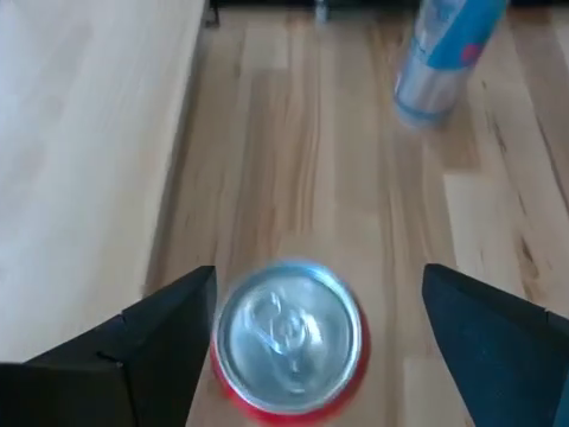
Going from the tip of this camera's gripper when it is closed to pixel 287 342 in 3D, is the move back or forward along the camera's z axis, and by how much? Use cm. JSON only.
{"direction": "forward", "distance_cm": 2.9}

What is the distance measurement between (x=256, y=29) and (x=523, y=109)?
0.883ft

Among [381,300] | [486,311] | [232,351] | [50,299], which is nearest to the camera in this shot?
[486,311]

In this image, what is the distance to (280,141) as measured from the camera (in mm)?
335

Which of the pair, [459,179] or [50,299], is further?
[459,179]

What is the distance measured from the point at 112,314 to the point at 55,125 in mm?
164

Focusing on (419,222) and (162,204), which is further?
(419,222)

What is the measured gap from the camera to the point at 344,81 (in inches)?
14.28

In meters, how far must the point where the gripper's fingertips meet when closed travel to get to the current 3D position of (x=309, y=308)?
0.04

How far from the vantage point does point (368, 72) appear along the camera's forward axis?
366 millimetres

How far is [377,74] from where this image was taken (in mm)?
364

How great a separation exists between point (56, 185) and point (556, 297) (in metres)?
0.36

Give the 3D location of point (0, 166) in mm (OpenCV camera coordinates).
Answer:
(-208, -34, 281)

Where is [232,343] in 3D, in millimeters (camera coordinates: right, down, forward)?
(-19, 48, 141)

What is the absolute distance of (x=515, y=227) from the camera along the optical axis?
0.29 metres

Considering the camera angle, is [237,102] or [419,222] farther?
[237,102]

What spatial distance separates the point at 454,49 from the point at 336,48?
15.0cm

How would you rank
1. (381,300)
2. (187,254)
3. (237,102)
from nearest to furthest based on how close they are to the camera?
(381,300), (187,254), (237,102)

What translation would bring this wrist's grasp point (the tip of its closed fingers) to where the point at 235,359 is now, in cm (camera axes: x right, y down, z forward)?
(-2.9, 3.3, 3.0)

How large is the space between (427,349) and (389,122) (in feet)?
0.63

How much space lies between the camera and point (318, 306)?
0.14 m

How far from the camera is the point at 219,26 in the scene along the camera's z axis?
0.41m

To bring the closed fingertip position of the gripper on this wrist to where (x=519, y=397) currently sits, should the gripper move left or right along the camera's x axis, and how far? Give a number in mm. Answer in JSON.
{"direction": "right", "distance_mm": 32}

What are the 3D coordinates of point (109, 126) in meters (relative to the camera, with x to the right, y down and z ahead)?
(-0.134, -0.067, 0.294)

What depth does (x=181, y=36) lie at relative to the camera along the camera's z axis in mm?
337

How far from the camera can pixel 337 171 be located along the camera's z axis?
12.53 inches

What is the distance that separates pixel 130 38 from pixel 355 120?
0.690ft
